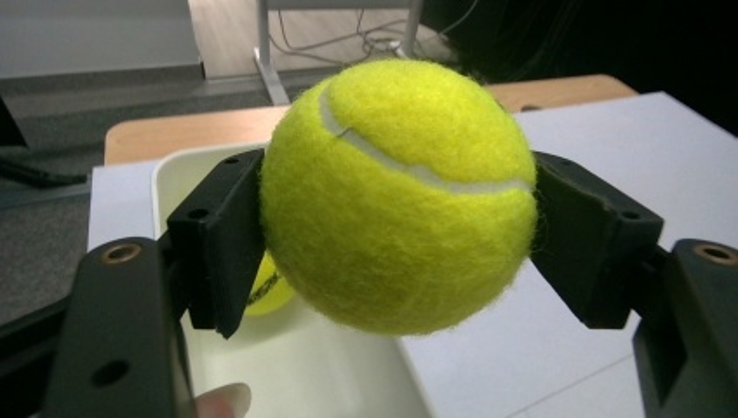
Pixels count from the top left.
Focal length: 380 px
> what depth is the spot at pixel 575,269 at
86mm, roughly.
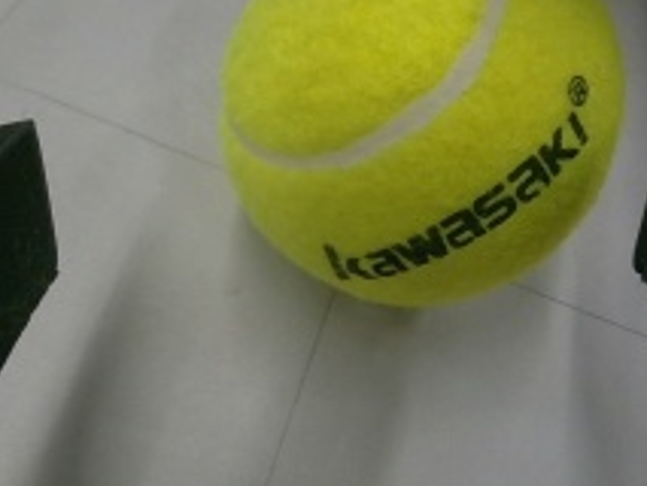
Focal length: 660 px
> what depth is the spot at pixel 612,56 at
92mm, roughly.
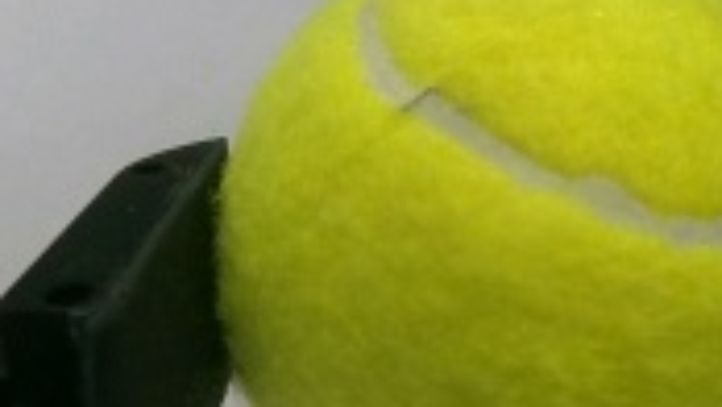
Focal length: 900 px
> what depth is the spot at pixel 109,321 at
76mm, roughly.
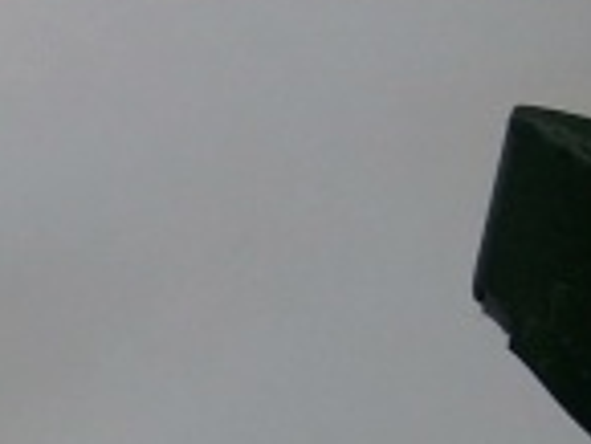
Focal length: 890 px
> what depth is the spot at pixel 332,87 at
391mm, roughly.
